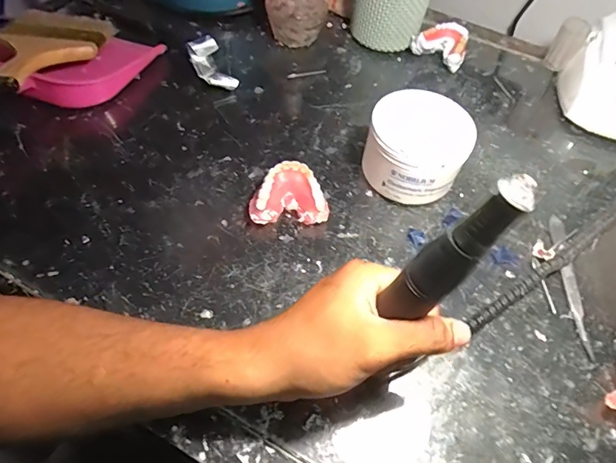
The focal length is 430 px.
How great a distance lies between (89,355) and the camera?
245mm

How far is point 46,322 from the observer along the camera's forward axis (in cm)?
25.7

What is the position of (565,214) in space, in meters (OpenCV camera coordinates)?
(0.249, -0.016, 0.417)

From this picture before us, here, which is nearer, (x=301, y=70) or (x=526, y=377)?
(x=526, y=377)

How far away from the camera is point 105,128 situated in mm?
454

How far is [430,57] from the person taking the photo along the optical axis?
1.828 ft

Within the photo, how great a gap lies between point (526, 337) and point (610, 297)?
0.302 feet

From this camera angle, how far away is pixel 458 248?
20.1 centimetres

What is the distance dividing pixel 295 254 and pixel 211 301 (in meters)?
0.08

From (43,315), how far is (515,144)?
46.0 cm

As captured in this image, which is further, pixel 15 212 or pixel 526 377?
pixel 15 212

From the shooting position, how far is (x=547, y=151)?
0.47 meters

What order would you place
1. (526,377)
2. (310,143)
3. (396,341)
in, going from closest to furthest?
(396,341)
(526,377)
(310,143)

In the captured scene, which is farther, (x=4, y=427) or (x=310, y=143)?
(x=310, y=143)

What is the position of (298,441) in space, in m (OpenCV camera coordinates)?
(-0.006, 0.140, 0.285)

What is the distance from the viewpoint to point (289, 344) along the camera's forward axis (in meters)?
0.24

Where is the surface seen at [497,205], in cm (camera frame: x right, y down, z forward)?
(8.2, -1.1, 18.6)

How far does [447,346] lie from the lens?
0.24 meters

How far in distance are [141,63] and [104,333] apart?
0.34 meters

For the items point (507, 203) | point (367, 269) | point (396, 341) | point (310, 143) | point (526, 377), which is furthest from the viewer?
point (310, 143)

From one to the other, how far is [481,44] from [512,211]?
48.1cm

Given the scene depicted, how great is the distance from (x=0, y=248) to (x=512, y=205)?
37.6cm

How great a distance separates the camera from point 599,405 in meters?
0.31
